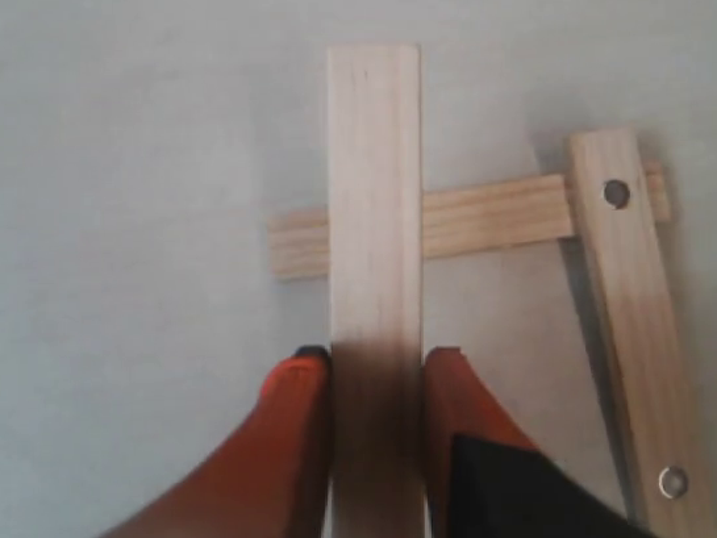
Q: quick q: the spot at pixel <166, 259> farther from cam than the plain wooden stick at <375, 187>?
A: yep
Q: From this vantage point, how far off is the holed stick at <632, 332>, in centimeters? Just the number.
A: 16
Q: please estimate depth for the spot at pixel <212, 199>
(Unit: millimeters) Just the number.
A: 173
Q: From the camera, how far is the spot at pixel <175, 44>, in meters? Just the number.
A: 0.18
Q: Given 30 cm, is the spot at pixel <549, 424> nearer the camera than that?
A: yep
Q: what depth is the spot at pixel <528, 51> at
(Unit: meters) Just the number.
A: 0.18
